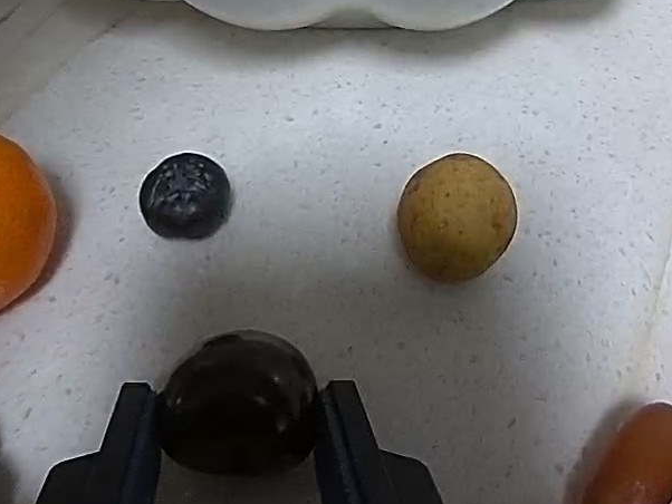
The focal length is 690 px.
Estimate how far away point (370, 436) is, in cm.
10.1
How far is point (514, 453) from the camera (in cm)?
12.1
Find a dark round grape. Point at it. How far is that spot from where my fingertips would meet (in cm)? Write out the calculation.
Where the fingertips would meet: at (240, 405), depth ≈ 12.9 cm
Dark round grape: at (241, 403), depth ≈ 11.1 cm
Ahead = object depth - fingertip depth = 11.1 - 12.9 = -1.8 cm
Right of the fingertips ≈ 0.0 cm
Down from the fingertips ≈ -0.6 cm
Total distance = √(ahead² + right² + down²) = √((-1.8)² + 0.0² + (-0.6)²) = 1.9 cm
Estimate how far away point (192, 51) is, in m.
0.214
